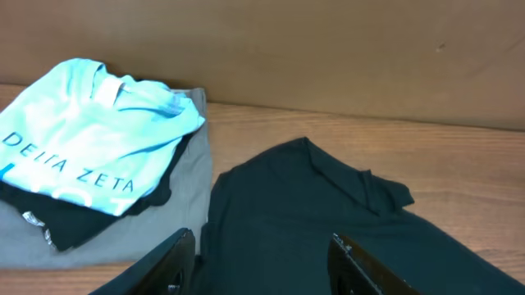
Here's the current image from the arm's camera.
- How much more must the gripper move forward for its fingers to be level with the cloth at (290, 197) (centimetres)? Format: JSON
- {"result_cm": 29.7}
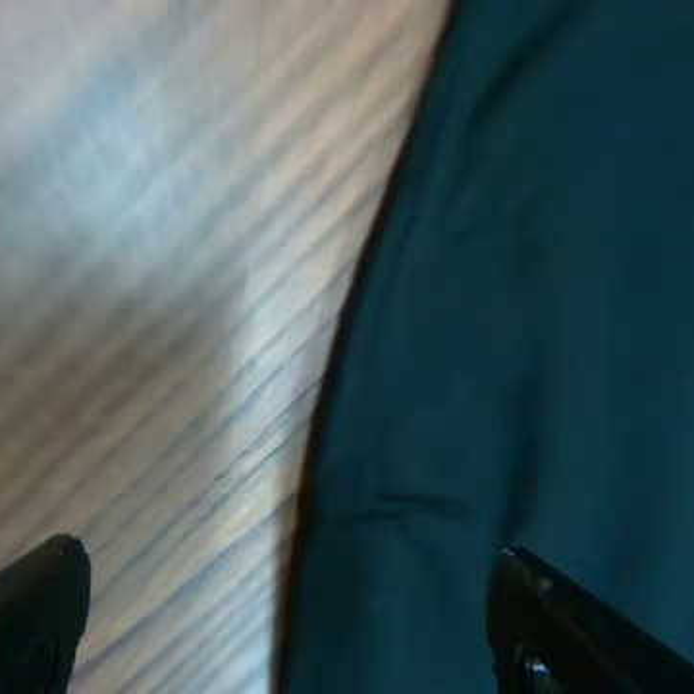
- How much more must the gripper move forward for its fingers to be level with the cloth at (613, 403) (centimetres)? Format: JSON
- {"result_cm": 9.3}
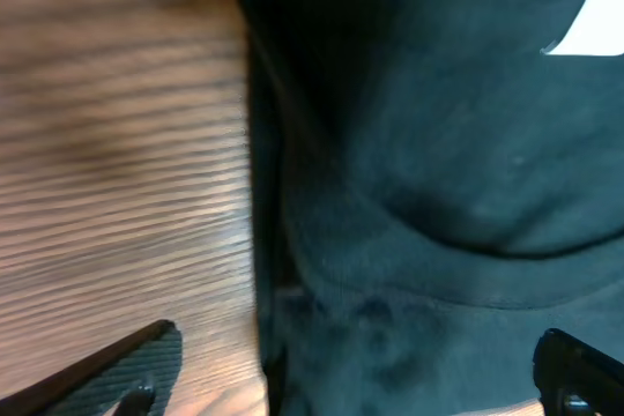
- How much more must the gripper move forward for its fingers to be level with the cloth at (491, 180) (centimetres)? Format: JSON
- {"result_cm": 6.9}
